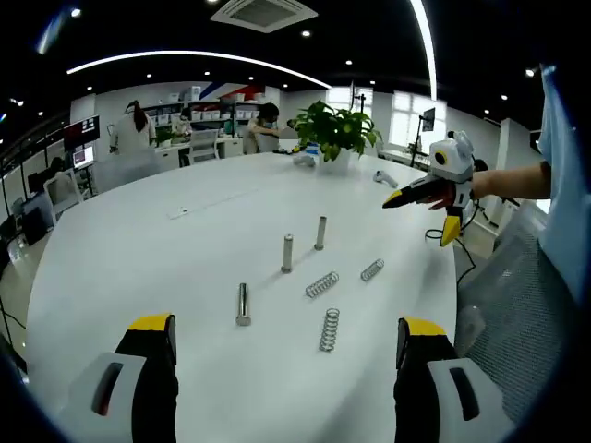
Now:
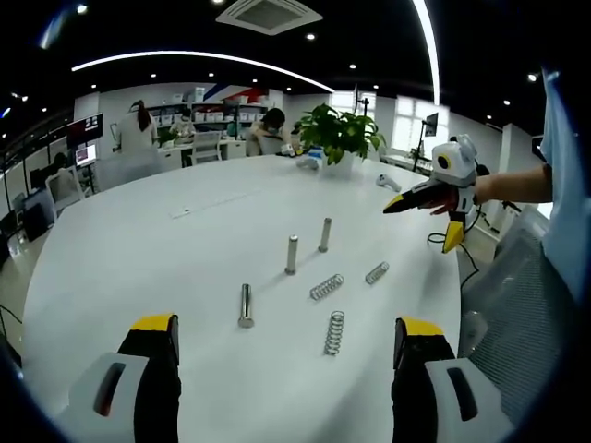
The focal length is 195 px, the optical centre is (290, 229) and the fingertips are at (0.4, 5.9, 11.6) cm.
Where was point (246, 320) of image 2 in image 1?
[243, 318]
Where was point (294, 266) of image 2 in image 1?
[290, 264]
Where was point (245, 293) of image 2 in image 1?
[242, 292]
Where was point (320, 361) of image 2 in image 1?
[317, 358]
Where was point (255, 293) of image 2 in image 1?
[252, 292]
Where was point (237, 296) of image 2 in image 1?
[235, 295]
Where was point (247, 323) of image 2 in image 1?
[244, 321]
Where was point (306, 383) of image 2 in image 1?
[301, 380]
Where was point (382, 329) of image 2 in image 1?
[380, 327]
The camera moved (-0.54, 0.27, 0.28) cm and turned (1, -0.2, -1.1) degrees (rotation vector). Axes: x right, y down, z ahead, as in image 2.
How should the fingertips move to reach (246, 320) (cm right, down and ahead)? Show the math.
Same point in image 1: (243, 318)
Lens distortion: small
With the camera's turn undone = (243, 318) rotated by (-1, 0.2, 1.1) degrees = (242, 321)
Parallax in x = 242 - 246 = -4 px, too small to triangulate
Depth by eye ~ 18.4 cm
Right of the camera ~ -4.7 cm
Down from the camera ~ 9.5 cm
From the fingertips = (right, down, depth) - fingertips = (-4.7, 9.5, 18.4) - (0.4, 5.9, 11.6) = (-5.1, 3.6, 6.8) cm
Between the fingers? no
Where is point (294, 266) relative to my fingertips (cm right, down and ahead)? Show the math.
Same point in image 1: (290, 264)
Lens distortion: small
With the camera's turn undone = (290, 264) rotated by (-1, 0.2, 1.1) degrees = (290, 268)
Parallax in x = 290 - 294 = -4 px, too small to triangulate
Depth by eye ~ 26.4 cm
Right of the camera = (x - centre x) * depth / focal length = (294 - 290) * 26.4 / 195 = 0.5 cm
Down from the camera = (y - centre y) * depth / focal length = (266 - 229) * 26.4 / 195 = 5.0 cm
From the fingertips = (right, down, depth) - fingertips = (0.5, 5.0, 26.4) - (0.4, 5.9, 11.6) = (0.1, -0.9, 14.8) cm
Between the fingers? no
